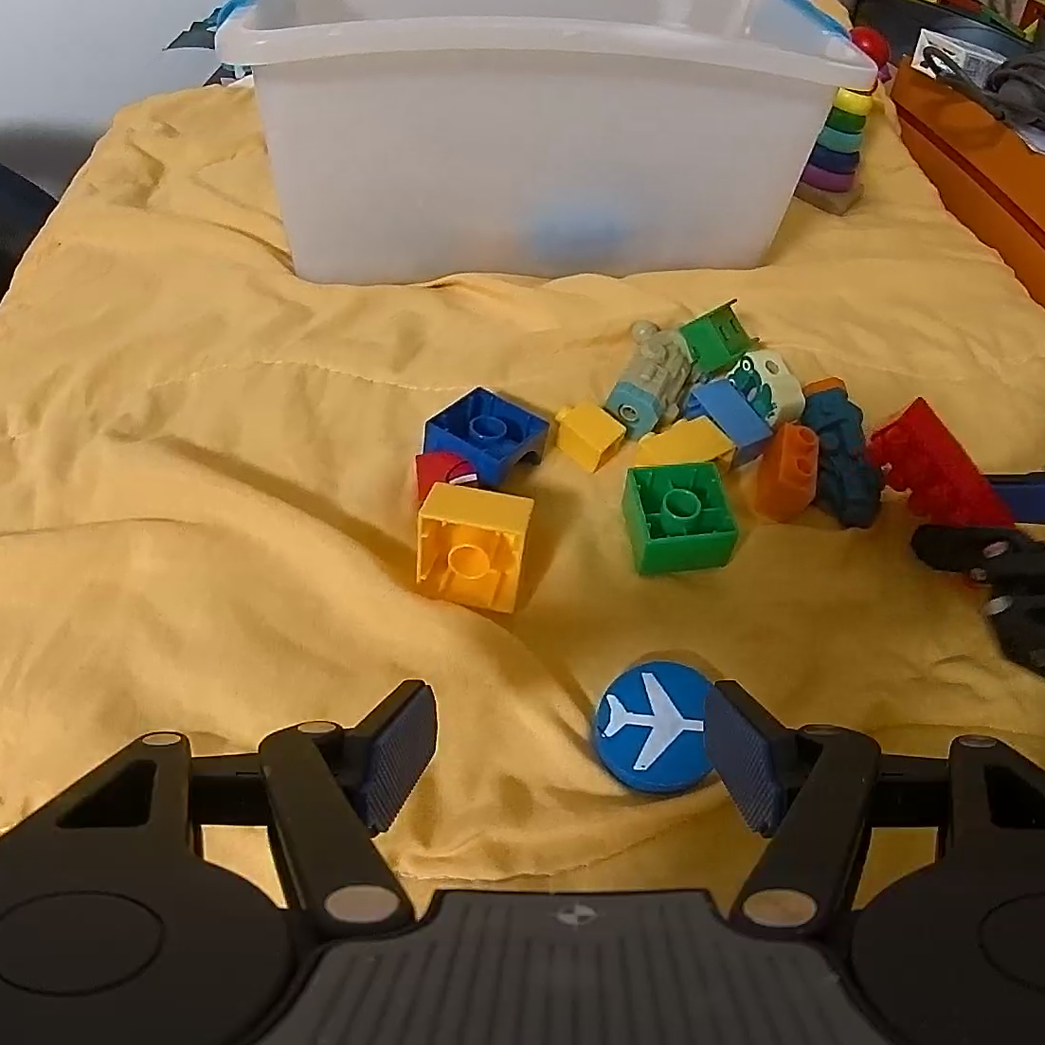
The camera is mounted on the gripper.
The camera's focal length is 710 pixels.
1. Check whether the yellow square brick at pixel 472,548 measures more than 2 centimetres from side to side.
yes
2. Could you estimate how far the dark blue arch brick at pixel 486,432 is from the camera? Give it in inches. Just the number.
9.5
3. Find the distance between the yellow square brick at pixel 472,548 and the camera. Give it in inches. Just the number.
8.0
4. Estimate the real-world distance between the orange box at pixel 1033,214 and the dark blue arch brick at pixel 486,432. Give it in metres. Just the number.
0.405
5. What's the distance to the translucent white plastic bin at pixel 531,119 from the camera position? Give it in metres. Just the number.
0.243
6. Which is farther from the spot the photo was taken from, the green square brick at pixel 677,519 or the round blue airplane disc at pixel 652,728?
green square brick
